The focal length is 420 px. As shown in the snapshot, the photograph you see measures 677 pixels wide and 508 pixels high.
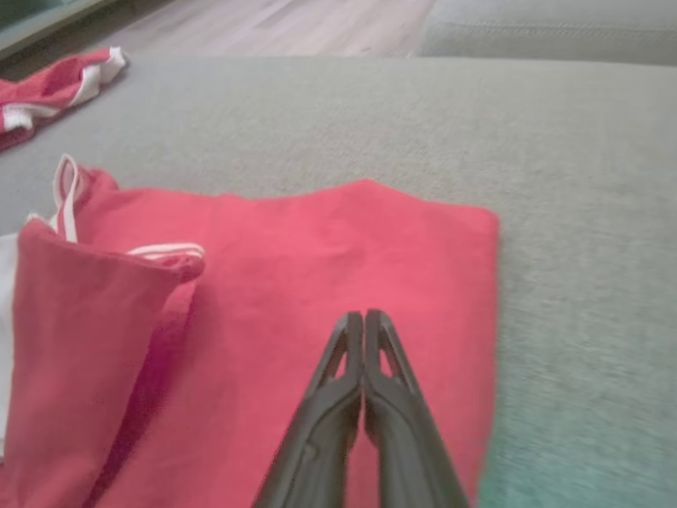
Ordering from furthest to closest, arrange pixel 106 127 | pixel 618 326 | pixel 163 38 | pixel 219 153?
1. pixel 163 38
2. pixel 106 127
3. pixel 219 153
4. pixel 618 326

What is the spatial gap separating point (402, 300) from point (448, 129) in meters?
0.150

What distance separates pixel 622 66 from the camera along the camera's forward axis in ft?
0.919

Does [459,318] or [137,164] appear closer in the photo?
[459,318]

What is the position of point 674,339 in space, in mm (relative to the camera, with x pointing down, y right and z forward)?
(29, 115, 134)

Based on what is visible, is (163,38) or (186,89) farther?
(163,38)

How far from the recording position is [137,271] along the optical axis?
111 millimetres

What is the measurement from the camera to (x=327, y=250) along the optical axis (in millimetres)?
153

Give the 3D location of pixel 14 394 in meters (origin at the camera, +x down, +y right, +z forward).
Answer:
(0.039, -0.090, 0.115)

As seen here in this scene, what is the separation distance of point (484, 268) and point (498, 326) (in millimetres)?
23

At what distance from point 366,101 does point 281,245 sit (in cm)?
17.6

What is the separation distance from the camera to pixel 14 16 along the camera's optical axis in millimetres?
1801

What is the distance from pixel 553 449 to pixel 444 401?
0.139 feet

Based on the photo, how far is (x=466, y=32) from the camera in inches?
20.32

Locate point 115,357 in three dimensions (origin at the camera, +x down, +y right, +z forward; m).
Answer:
(0.028, -0.060, 0.112)

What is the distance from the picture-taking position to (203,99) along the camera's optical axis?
0.358 metres

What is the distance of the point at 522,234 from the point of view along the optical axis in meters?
0.179

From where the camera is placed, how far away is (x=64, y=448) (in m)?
0.112

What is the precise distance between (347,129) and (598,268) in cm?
17.0

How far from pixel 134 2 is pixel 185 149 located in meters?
2.772

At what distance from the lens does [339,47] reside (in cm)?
146.4

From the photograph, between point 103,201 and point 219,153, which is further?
point 219,153

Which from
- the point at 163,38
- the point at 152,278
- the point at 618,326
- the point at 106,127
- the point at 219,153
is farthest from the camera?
the point at 163,38
